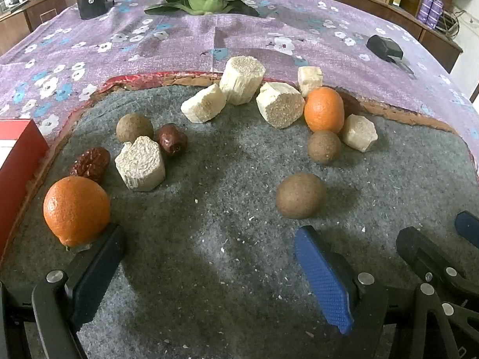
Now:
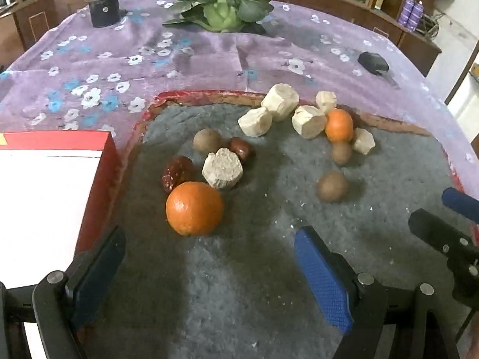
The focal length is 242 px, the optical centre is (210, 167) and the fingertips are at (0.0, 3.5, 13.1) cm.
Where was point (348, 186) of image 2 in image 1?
[329, 194]
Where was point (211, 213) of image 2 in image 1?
[88, 218]
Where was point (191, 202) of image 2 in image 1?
[64, 201]
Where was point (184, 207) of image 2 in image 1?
[56, 206]
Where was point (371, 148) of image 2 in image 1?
[371, 142]
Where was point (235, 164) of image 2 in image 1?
[152, 156]
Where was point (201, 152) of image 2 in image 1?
[121, 141]
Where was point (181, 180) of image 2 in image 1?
[82, 175]
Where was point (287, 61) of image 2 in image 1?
[272, 40]
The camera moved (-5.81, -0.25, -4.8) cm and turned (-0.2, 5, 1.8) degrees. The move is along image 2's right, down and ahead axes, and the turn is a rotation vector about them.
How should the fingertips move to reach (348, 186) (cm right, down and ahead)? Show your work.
In image 1: (329, 194)
Lens distortion: too large to triangulate
Depth by eye ≈ 18.4 cm
Right of the camera ≈ 11.9 cm
Down from the camera ≈ 1.6 cm
Offset = (right, down, depth) - fingertips = (11.9, 1.6, 18.4) - (0.0, 3.5, 13.1) = (11.9, -1.9, 5.3) cm
Is that point where the fingertips would close? no
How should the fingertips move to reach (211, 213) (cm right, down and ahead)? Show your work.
In image 1: (88, 218)
Lens distortion: significant, but it mostly cancels in the depth
Without the rotation = (88, 218) rotated by (0.2, -5, -1.8) degrees = (62, 224)
Disparity in x = 62 - 211 = -149 px
Pixels from centre = 62 - 210 = -148 px
Depth = (focal length · move right - pixels from centre · move ahead) / disparity = (242 · (-5.81) - (-148) · (-4.8)) / (-149) = (-1406.02 - 710.4) / (-149) = -2116.42 / (-149) = 14.2 cm
Right of the camera = (x - centre x) · depth / focal length = (211 - 210) · 14.2 / 242 = 0.1 cm
Down from the camera = (y - centre y) · depth / focal length = (213 - 167) · 14.2 / 242 = 2.7 cm
Offset = (right, down, depth) - fingertips = (0.1, 2.7, 14.2) - (0.0, 3.5, 13.1) = (0.1, -0.8, 1.1) cm
Is that point where the fingertips would close? maybe
